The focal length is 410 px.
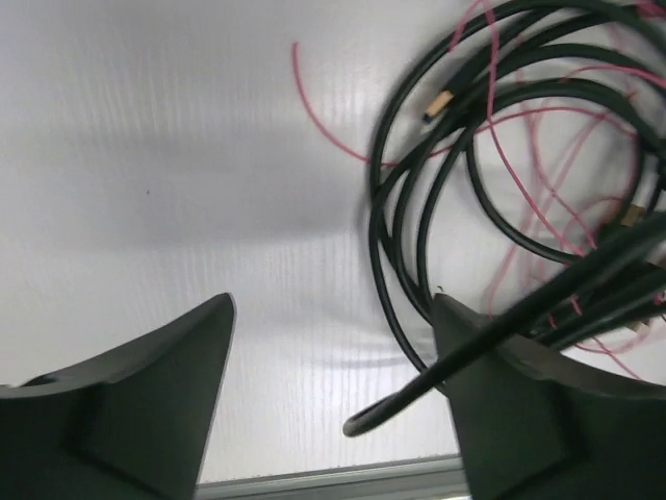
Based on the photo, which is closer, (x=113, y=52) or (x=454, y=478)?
(x=113, y=52)

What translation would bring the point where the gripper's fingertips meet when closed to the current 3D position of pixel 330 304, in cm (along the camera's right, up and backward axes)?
(0.8, -0.6, -6.6)

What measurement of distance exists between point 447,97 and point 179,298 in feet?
0.52

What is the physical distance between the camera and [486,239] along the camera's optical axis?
0.21 m

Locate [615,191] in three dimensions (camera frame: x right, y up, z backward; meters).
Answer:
(0.162, 0.039, -0.209)

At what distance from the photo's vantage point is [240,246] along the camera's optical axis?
198 mm

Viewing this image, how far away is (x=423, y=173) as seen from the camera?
19.5 cm

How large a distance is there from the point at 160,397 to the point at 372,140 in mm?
144

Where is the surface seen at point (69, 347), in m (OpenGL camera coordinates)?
(-0.127, -0.043, -0.207)

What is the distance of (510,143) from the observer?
0.19 meters

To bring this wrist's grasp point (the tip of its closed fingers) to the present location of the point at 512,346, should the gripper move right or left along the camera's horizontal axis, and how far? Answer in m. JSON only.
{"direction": "right", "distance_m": 0.046}

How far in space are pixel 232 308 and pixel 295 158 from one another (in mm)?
78

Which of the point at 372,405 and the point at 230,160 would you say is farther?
the point at 372,405

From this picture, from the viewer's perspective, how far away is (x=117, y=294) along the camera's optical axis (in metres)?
0.20

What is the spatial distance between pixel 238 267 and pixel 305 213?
43 mm

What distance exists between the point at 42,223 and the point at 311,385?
159 millimetres

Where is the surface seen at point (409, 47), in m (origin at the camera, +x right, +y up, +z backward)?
(0.041, 0.095, -0.174)

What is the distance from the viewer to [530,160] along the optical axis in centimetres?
19.8

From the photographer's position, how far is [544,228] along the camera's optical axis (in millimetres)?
213

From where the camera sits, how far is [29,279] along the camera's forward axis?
0.19 meters

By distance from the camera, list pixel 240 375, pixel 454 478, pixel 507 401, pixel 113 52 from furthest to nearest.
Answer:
1. pixel 454 478
2. pixel 240 375
3. pixel 113 52
4. pixel 507 401

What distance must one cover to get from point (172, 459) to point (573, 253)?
22.2 cm

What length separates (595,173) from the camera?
0.671 feet

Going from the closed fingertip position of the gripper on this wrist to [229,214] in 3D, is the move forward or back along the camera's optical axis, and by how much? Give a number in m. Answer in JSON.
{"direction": "forward", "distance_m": 0.043}

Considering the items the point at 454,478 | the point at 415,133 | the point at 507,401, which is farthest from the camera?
the point at 454,478

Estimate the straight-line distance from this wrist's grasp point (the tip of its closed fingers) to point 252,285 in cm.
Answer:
6.6

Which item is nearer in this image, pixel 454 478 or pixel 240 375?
pixel 240 375
